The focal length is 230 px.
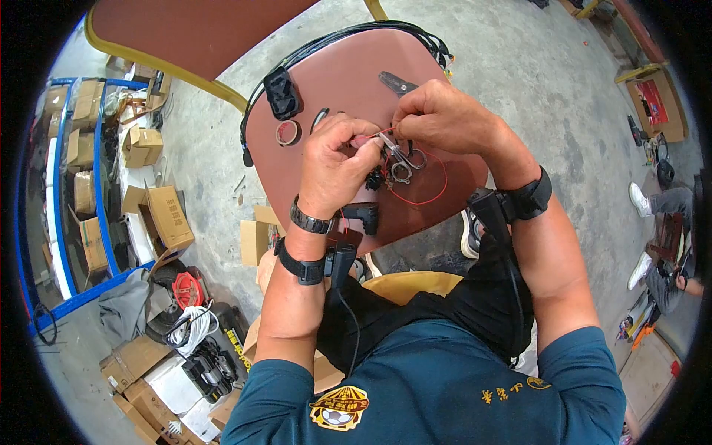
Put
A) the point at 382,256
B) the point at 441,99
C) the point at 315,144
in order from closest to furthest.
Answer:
1. the point at 441,99
2. the point at 315,144
3. the point at 382,256

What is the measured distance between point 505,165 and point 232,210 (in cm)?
110.2

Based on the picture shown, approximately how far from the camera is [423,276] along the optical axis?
0.576m

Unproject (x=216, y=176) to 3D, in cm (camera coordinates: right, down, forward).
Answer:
(-73.5, -25.3, 96.3)

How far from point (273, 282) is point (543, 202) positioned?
1.141ft

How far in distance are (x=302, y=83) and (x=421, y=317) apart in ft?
1.661

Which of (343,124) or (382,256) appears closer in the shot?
(343,124)

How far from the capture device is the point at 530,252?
215 mm

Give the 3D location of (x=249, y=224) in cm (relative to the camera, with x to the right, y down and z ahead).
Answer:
(-44.7, -0.6, 82.7)

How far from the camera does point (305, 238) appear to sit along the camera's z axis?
0.893 ft

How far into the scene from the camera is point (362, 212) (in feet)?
1.118

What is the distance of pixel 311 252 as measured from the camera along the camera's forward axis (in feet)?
0.915

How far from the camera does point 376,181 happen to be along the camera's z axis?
0.344 metres

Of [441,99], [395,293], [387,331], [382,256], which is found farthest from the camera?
[382,256]

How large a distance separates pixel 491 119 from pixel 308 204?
0.217 meters

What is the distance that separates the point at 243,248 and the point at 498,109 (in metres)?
1.134

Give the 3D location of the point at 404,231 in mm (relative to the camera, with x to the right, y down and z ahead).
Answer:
(70, 9, 364)

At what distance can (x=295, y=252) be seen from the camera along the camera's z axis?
0.274 meters

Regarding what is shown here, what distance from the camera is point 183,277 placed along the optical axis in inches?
42.15

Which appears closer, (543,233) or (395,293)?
(543,233)

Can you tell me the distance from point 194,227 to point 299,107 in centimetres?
116.8

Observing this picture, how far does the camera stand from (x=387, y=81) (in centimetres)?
31.4
